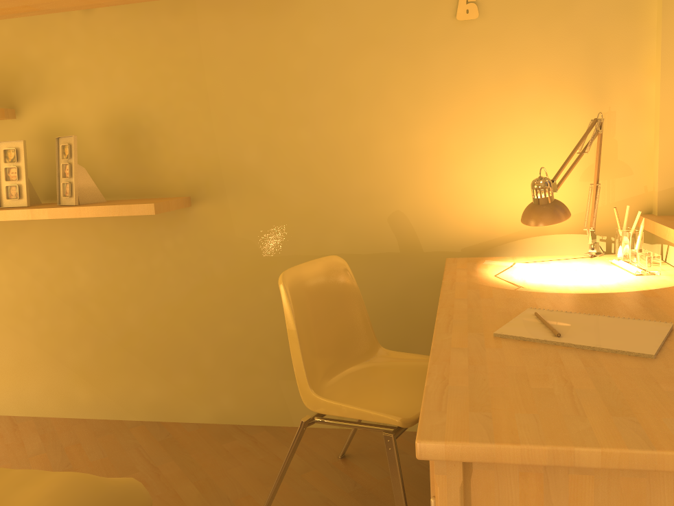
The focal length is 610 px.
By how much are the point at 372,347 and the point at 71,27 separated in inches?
68.8

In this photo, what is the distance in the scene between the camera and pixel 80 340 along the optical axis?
2.68 metres

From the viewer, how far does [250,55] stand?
230 centimetres

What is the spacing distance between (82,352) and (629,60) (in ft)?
8.05

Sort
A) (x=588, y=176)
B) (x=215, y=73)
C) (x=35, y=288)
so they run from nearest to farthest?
1. (x=588, y=176)
2. (x=215, y=73)
3. (x=35, y=288)

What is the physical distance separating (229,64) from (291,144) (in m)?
0.39

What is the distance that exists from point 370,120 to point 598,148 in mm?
793

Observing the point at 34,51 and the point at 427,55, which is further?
the point at 34,51

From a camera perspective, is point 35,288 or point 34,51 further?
point 35,288

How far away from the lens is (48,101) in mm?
2510

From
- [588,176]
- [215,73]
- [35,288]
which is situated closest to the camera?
[588,176]

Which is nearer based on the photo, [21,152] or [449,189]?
[449,189]

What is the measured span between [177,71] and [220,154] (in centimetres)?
36

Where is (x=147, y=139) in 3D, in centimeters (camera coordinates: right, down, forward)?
(-76, -46, 245)

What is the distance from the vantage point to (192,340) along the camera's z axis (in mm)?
2563

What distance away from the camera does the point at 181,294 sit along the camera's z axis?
8.33 feet

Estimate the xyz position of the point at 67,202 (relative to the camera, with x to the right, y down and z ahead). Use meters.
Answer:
(-1.04, -0.19, 2.34)

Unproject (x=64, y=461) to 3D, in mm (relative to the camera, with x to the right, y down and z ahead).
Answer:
(-1051, 806, 2352)

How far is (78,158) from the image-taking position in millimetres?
2525

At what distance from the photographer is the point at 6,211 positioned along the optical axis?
229cm

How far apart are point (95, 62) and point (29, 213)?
2.18ft

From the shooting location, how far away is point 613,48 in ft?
6.73

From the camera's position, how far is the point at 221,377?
2.57 meters
